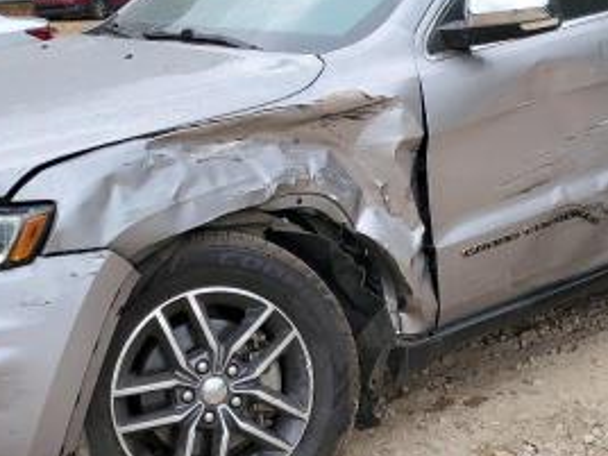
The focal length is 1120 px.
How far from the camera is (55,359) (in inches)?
104

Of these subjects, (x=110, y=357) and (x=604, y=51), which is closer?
(x=110, y=357)

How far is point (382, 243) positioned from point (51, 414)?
1.02 m

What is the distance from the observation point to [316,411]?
3076mm

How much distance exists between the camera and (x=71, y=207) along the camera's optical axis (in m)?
2.65

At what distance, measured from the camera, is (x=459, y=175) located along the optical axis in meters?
3.29

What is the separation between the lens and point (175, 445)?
116 inches

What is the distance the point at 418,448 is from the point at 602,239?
93 cm

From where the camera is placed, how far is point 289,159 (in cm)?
299

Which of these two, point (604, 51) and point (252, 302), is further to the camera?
point (604, 51)

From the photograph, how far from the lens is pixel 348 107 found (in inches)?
121

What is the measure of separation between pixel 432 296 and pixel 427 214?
0.24m

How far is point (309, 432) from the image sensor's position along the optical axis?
3.08 meters

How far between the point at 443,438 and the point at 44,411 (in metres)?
1.47

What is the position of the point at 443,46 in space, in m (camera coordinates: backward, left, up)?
(-3.27, -0.41, 0.53)

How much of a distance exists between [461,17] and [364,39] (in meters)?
0.34

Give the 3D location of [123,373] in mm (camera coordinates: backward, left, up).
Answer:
(-2834, 451, -363)

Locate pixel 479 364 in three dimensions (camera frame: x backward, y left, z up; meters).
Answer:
(-4.18, -0.66, -0.51)

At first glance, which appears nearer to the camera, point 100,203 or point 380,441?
point 100,203

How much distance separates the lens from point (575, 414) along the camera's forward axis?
3.73 m

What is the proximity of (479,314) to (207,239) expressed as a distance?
1.00 metres
